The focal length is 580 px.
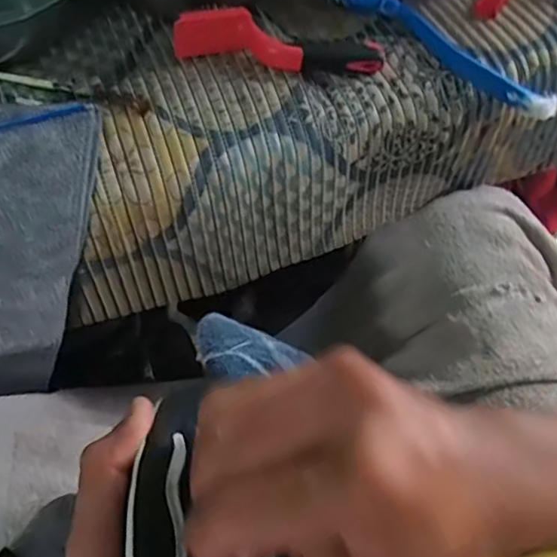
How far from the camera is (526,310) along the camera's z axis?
0.501 m

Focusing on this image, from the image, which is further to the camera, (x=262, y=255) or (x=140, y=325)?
(x=140, y=325)

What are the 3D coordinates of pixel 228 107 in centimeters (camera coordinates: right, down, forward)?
(-4.2, -14.3, 48.7)

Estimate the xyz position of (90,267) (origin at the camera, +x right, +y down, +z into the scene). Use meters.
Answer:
(-0.161, -0.009, 0.501)

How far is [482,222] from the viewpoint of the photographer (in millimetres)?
552

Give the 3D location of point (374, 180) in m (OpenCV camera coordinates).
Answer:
(0.090, -0.092, 0.547)

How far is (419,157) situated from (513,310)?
161mm

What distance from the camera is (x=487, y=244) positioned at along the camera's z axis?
0.534m

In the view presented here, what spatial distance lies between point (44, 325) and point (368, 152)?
1.052 ft

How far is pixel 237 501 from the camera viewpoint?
0.183 m

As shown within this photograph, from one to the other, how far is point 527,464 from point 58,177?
37.4 cm

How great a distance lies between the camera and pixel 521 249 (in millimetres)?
538

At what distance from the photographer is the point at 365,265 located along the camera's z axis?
66.5 centimetres

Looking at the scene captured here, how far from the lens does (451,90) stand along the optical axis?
510 millimetres

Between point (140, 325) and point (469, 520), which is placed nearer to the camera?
point (469, 520)

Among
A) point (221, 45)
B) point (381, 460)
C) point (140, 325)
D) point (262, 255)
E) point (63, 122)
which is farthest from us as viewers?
point (140, 325)

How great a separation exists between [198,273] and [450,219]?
246 mm

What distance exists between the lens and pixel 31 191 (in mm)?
439

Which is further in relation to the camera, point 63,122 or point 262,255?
point 262,255

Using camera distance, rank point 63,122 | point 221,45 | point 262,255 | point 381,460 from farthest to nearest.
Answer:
point 262,255 → point 221,45 → point 63,122 → point 381,460

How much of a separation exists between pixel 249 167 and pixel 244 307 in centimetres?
38.5

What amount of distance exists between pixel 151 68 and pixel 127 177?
113mm

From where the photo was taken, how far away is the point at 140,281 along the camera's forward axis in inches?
21.04
